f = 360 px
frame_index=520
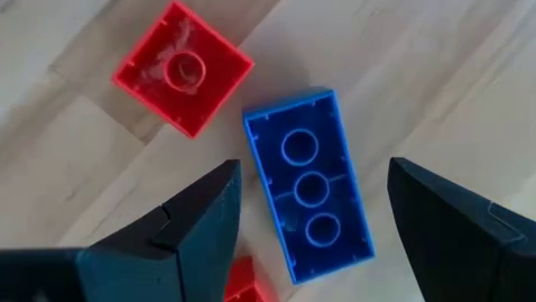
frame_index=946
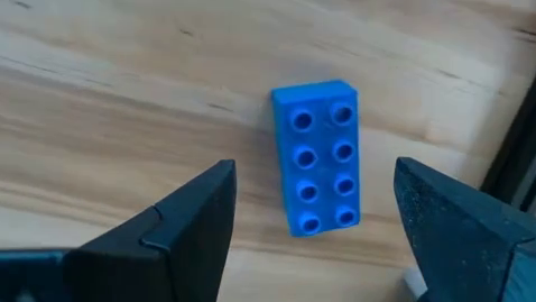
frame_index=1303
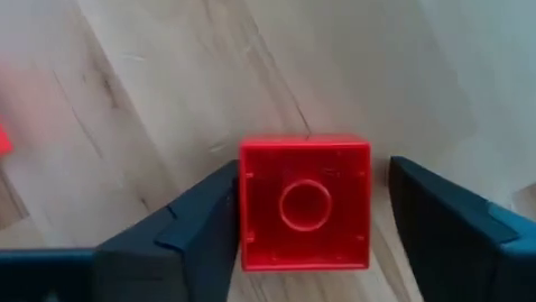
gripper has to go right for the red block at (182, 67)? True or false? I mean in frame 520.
false
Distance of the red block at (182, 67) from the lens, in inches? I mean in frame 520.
Looks like 4.6 in.
